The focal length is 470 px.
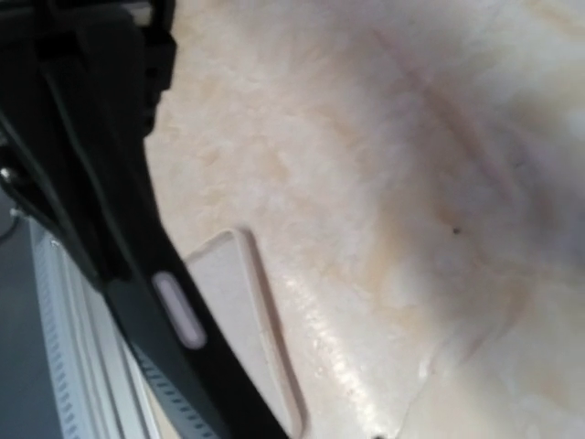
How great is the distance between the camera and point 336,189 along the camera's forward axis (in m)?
0.288

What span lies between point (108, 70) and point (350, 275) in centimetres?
17.6

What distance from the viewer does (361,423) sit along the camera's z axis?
0.237 meters

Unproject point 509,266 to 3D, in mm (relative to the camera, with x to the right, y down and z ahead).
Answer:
(108, 23, 215)

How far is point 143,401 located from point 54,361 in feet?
0.496

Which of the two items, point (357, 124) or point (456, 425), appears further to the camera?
point (357, 124)

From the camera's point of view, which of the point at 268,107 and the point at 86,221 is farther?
the point at 268,107

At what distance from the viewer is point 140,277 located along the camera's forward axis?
0.331ft

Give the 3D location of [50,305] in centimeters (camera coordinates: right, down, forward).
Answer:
(-25.2, 9.1, 46.0)

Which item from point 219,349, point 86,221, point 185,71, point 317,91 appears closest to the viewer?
point 219,349

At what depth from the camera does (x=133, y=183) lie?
115mm

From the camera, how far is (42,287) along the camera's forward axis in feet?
1.575

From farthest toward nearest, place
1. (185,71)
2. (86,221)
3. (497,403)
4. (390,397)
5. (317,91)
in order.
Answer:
1. (185,71)
2. (317,91)
3. (390,397)
4. (497,403)
5. (86,221)

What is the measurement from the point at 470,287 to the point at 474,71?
124mm

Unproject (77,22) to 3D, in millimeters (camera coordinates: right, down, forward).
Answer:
(-70, -65, 140)

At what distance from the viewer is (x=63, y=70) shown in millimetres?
128

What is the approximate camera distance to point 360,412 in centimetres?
23.9

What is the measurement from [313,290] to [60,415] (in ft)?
0.979

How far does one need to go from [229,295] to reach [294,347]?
0.064 meters

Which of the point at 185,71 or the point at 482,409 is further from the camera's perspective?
the point at 185,71

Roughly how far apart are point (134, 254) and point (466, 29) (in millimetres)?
248

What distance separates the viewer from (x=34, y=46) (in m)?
0.130

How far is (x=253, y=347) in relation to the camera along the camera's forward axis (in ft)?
0.959
